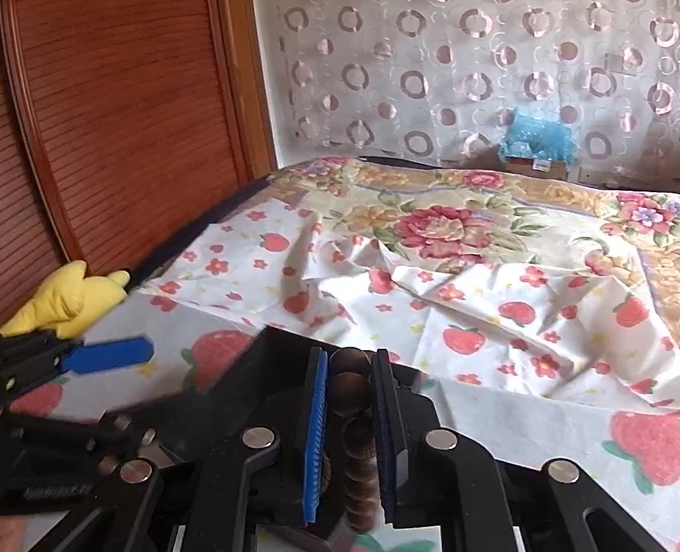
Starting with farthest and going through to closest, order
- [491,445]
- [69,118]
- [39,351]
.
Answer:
[69,118]
[491,445]
[39,351]

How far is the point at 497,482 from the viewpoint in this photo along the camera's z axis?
0.061 meters

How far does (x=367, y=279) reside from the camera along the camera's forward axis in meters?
0.870

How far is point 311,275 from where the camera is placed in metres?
0.878

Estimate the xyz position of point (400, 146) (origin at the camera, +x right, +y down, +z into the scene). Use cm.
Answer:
(33.1, -70.9, 207.6)

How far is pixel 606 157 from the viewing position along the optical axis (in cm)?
157.1

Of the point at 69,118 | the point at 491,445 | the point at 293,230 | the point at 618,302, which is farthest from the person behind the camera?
the point at 293,230

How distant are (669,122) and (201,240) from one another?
2047 millimetres

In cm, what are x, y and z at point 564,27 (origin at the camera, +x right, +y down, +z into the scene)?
(103.4, -114.2, 135.1)

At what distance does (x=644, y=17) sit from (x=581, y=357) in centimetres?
168.8

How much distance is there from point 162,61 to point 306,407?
1176 mm

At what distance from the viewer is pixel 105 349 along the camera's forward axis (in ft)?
0.666

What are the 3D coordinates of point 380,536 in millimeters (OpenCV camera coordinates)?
(24, 165, 212)

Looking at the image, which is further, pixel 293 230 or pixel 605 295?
pixel 293 230

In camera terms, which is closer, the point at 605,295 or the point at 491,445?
the point at 491,445

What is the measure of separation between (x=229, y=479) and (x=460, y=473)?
0.042 metres

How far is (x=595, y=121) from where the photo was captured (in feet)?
5.006

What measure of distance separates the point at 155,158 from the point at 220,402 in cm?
96.2

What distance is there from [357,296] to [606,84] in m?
1.634

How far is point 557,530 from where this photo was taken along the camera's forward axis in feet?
0.165

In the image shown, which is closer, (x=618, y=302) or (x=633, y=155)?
(x=618, y=302)

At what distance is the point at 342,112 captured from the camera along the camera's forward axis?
2.097m

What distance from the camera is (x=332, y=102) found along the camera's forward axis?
2078 mm
